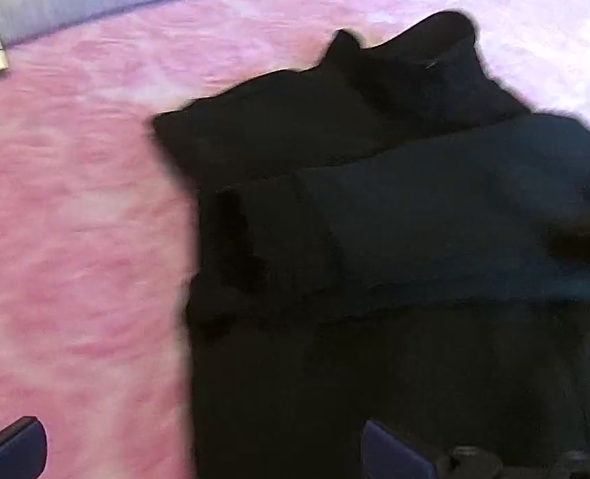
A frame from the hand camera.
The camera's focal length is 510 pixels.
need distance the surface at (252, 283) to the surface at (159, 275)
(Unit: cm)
6.6
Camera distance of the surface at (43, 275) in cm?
30.7
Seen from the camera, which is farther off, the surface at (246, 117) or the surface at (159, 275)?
surface at (246, 117)
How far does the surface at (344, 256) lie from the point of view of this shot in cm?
31.3
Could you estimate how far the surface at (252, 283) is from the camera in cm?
30.0
